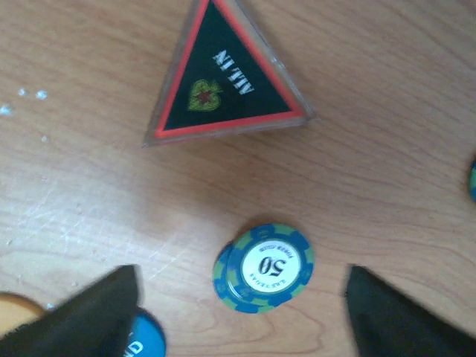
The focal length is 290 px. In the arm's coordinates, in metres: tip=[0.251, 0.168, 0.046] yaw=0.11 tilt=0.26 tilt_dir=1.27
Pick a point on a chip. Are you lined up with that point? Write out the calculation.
Chip: at (270, 267)
Spot straight below the gripper: (234, 238)
Gap right in the image ~ 0.017 m
Gap up in the image ~ -0.014 m
Image right, in the arm's axes = (cos(yaw), sin(yaw)) = (cos(0.11), sin(0.11)) = (0.994, 0.110)
Image up, in the arm's axes = (-sin(yaw), cos(yaw)) = (-0.110, 0.994)
Move = gap right * image right + gap up * image up = 0.017 * (0.994, 0.110) + (-0.014) * (-0.110, 0.994) = (0.018, -0.012) m
Target = tip + move = (0.251, 0.168) + (0.018, -0.012) = (0.269, 0.156) m
Distance to move = sqrt(0.018**2 + (-0.012)**2) = 0.022 m
Lined up (within 0.02 m)? 0.022 >= 0.02, so no
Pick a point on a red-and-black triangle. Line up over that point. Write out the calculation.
Red-and-black triangle: at (227, 87)
Spot straight below the gripper: (234, 238)
Gap right in the image ~ -0.002 m
Gap up in the image ~ 0.064 m
Image right, in the arm's axes = (cos(yaw), sin(yaw)) = (cos(0.11), sin(0.11)) = (0.994, 0.110)
Image up, in the arm's axes = (-sin(yaw), cos(yaw)) = (-0.110, 0.994)
Move = gap right * image right + gap up * image up = -0.002 * (0.994, 0.110) + 0.064 * (-0.110, 0.994) = (-0.009, 0.063) m
Target = tip + move = (0.251, 0.168) + (-0.009, 0.063) = (0.242, 0.231) m
Distance to move = sqrt((-0.009)**2 + 0.063**2) = 0.064 m
Lined up before the move (within 0.02 m)? 0.064 >= 0.02, so no
